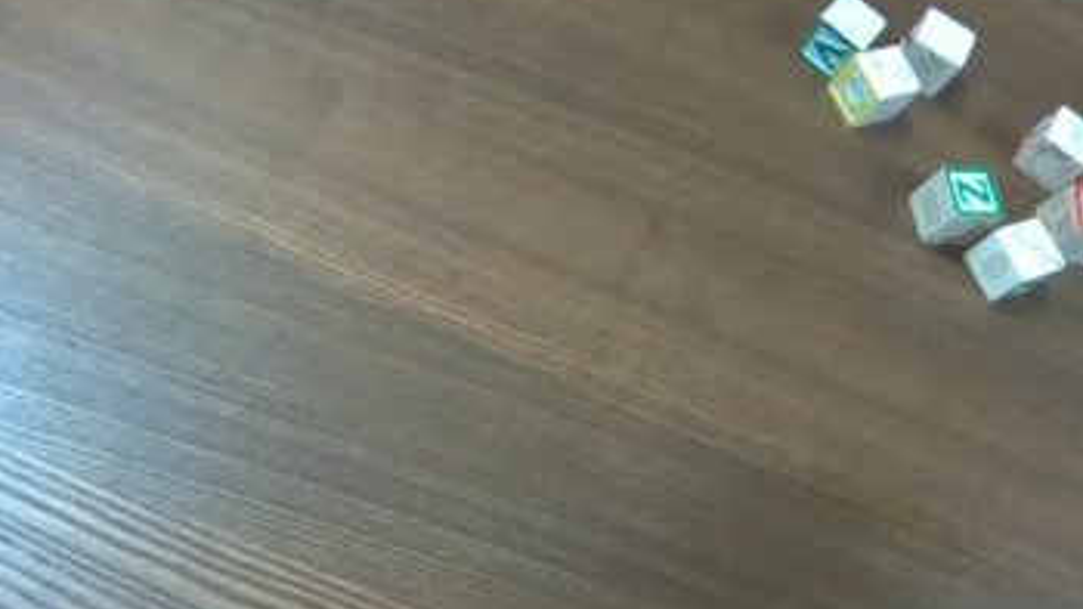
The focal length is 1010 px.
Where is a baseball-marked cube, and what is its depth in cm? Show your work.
Location: (849, 23)
Edges: (818, 66), (868, 3)
Apparent size = sqrt((868 - 818)^2 + (66 - 3)^2) = 80 px
Physical size: about 4.2 cm
Depth = focal length * physical size / apparent size = 1010 * 4.2 / 80 = 53.0 cm
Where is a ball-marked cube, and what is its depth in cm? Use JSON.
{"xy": [1056, 159], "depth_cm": 55.3}
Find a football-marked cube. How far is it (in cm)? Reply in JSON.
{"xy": [954, 205], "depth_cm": 51.3}
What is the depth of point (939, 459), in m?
0.485
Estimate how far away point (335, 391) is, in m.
0.427
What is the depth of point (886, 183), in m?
0.545
